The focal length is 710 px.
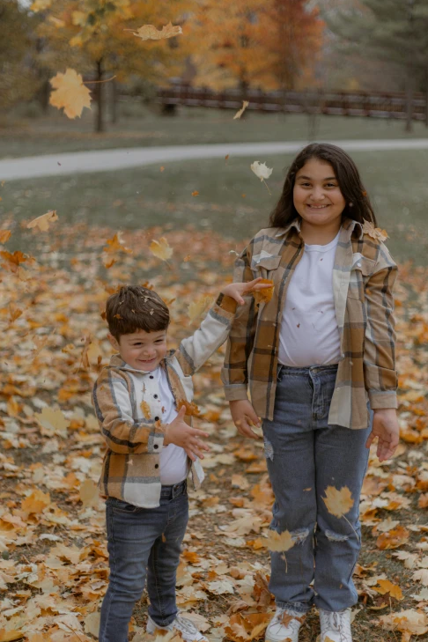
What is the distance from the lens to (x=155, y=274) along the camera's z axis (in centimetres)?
841

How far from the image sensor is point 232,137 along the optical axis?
22.5 m

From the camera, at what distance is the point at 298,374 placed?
2.46m

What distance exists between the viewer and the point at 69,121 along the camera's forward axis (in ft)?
92.1

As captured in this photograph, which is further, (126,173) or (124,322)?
(126,173)

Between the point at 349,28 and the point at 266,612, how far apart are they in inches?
957

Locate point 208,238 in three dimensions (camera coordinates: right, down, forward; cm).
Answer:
(-8, -121, 1046)

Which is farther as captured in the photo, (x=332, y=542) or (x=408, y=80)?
(x=408, y=80)

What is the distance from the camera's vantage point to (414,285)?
332 inches

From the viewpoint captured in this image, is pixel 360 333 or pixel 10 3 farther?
pixel 10 3

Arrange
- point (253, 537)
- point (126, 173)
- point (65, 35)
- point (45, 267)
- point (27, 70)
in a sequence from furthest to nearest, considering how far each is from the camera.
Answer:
point (27, 70) → point (65, 35) → point (126, 173) → point (45, 267) → point (253, 537)

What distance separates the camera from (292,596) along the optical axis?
2.71 meters

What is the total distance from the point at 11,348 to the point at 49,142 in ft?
49.5

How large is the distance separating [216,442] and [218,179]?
1026 centimetres

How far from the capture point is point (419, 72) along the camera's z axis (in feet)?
82.7

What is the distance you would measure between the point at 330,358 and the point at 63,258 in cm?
674

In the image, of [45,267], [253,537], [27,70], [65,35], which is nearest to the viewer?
[253,537]

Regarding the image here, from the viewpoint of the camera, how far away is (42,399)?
5068 millimetres

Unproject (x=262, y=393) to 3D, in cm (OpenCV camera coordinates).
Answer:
(17, 25, 250)

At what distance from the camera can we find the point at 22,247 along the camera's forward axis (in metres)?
8.68

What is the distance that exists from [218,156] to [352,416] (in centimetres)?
1572

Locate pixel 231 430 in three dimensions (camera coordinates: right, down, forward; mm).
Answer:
(118, 751, 4899)

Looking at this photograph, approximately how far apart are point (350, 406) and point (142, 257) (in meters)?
6.87
